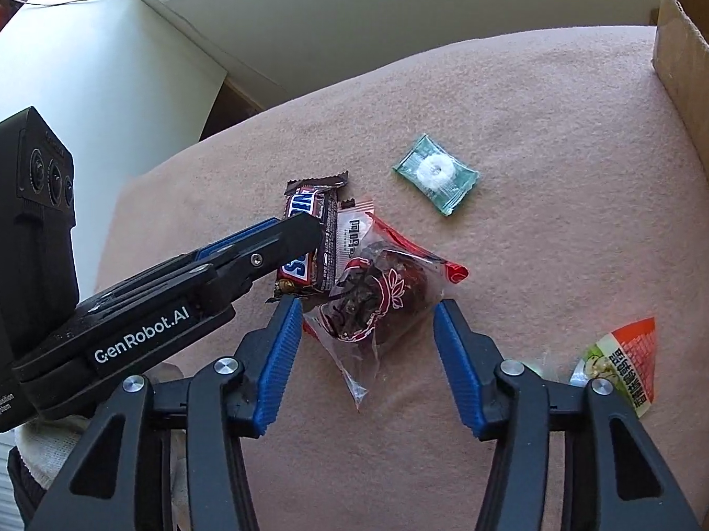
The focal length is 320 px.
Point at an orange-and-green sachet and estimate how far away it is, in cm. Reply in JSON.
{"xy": [624, 363], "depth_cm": 7.3}
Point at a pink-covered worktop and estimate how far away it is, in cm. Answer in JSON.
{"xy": [571, 207], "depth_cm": 11.7}
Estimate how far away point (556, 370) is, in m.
0.10
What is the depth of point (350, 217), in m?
0.17
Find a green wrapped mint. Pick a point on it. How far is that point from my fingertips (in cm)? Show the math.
Where the fingertips would meet: pixel (366, 312), depth ≈ 12.9 cm
Green wrapped mint: pixel (435, 173), depth ≈ 15.0 cm
Forward = object depth - fingertip depth = 15.0 - 12.9 = 2.1 cm
Right of the fingertips ≈ 3.3 cm
Down from the fingertips ≈ -6.1 cm
Total distance = sqrt(forward^2 + right^2 + down^2) = sqrt(2.1^2 + 3.3^2 + (-6.1)^2) = 7.2 cm
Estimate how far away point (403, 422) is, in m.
0.12
